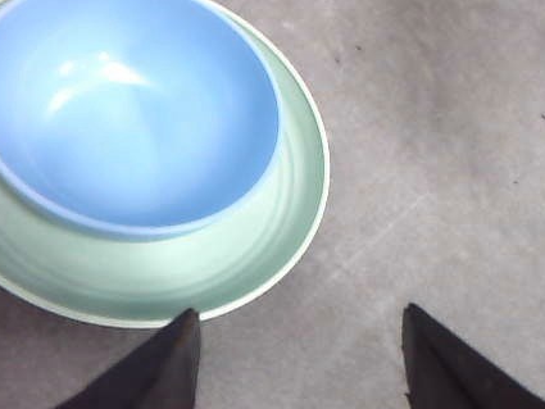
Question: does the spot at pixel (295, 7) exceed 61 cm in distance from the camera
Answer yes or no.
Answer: No.

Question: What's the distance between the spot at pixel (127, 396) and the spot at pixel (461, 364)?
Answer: The distance is about 5.2 cm.

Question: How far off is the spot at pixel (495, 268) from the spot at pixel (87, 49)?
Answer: Looks like 27.8 cm.

